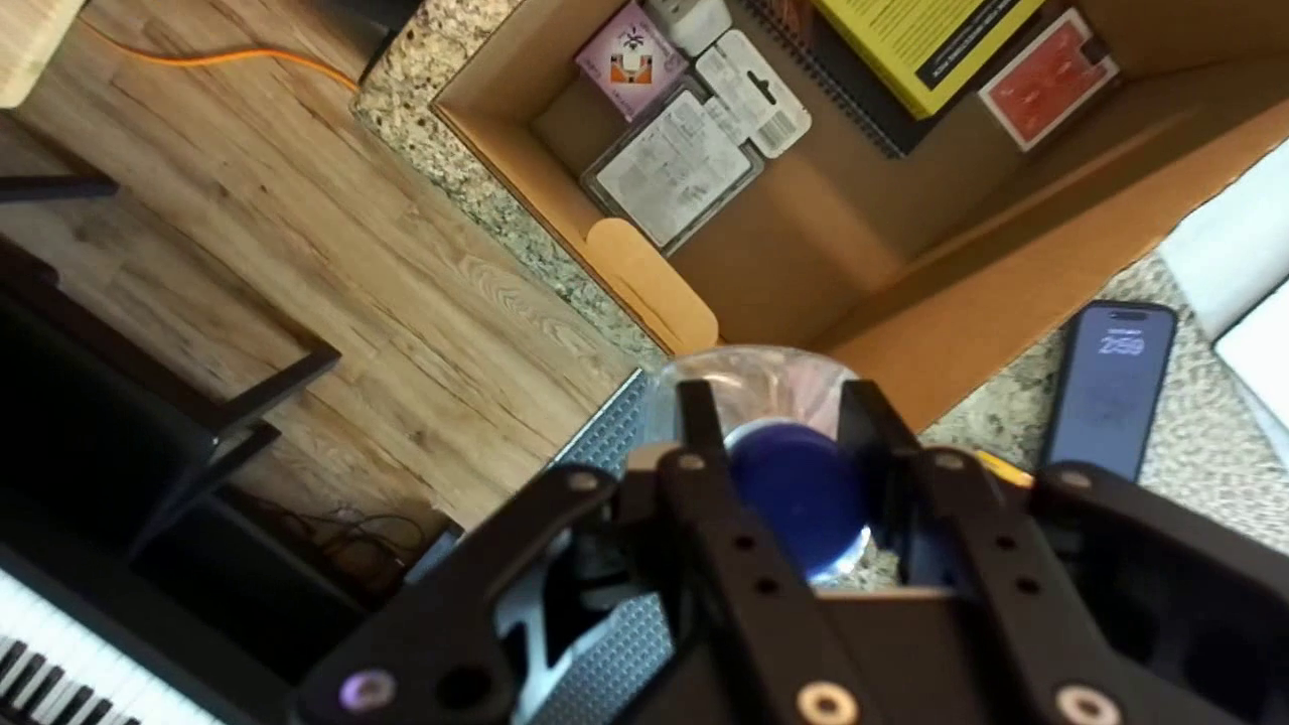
which of the cardboard box seen at (1008, 311) and the speckled counter seen at (991, 413) does the camera see from farther away
Answer:
the speckled counter
For this image, determine the depth of the spiral notebook seen at (875, 131). (Unit: cm)
Answer:
60.7 cm
Can I get the width of the red pack seen at (1047, 80)? (Unit: cm)
Answer:
6.6 cm
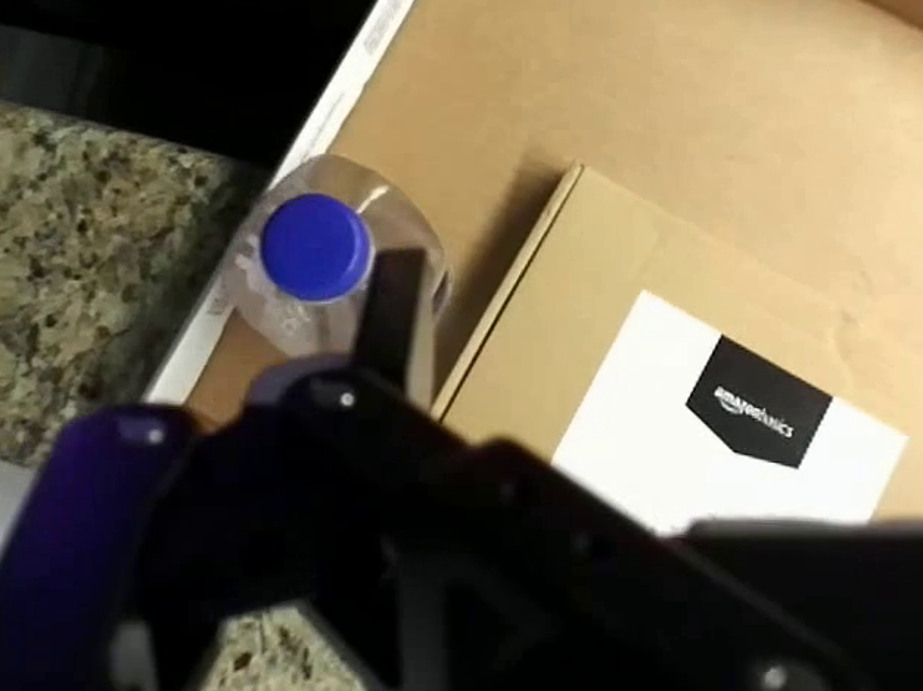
which of the blue cap seen at (316, 248) and the flat brown box seen at (535, 338) does the camera see from farther away
Answer:
the flat brown box
Can I get the width of the blue cap seen at (316, 248)? (Unit: cm)
Answer:
3.1 cm
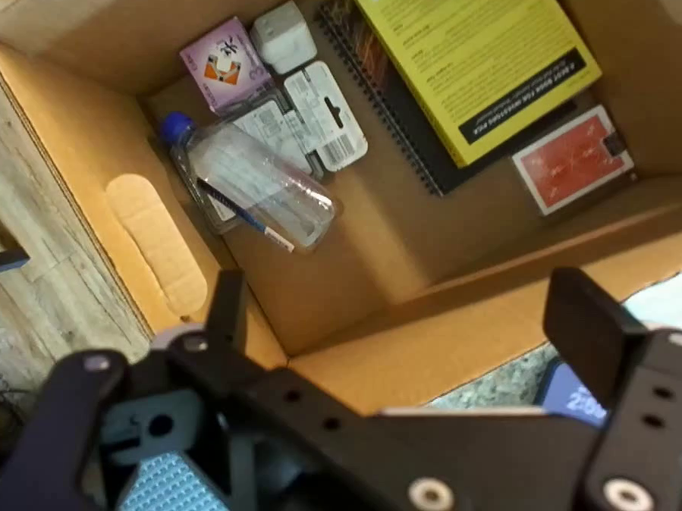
Can I get the width of the red card deck seen at (574, 158)? (Unit: cm)
Answer:
6.7 cm
